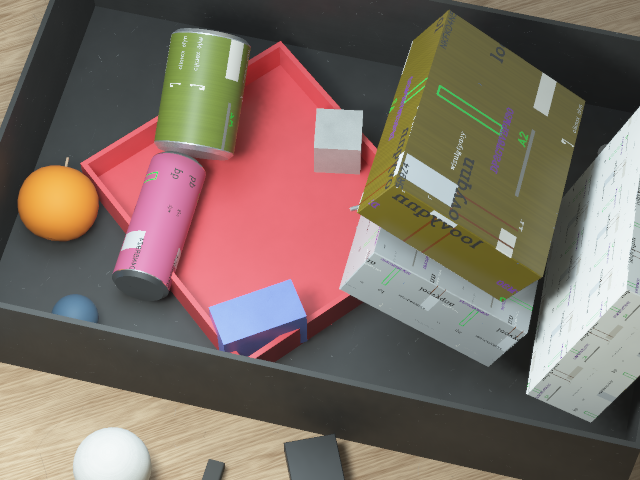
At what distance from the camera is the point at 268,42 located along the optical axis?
1781mm

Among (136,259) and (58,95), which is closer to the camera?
(136,259)

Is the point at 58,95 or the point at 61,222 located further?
the point at 58,95

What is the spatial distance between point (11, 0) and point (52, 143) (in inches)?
7.07

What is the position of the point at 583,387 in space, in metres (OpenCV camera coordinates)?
(0.218, 0.122, 1.483)

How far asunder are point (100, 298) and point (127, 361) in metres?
0.12

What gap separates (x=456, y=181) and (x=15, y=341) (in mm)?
413

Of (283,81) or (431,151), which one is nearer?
(431,151)

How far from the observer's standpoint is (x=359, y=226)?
157.3cm

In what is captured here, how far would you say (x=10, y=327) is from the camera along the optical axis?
1.54 m

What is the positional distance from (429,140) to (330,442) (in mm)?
281

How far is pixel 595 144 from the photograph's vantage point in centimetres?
172.3

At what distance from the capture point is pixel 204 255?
1.66 metres

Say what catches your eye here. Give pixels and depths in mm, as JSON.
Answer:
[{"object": "can", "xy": [159, 226], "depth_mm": 1618}]

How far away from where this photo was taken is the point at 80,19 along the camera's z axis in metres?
1.76

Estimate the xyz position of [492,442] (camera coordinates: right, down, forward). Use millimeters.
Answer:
(145, 170, 1508)

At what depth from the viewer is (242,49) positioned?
164.1 centimetres

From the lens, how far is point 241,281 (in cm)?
165.0
